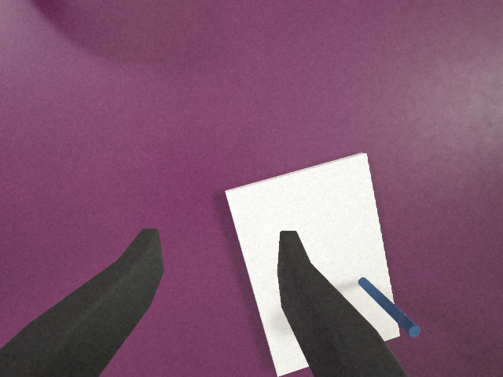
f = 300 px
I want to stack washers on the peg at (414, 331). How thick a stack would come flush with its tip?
2.3 inches.
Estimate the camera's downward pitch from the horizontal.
78 degrees.
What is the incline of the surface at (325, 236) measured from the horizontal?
0 degrees.
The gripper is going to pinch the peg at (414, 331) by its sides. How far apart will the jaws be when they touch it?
0.3 inches.
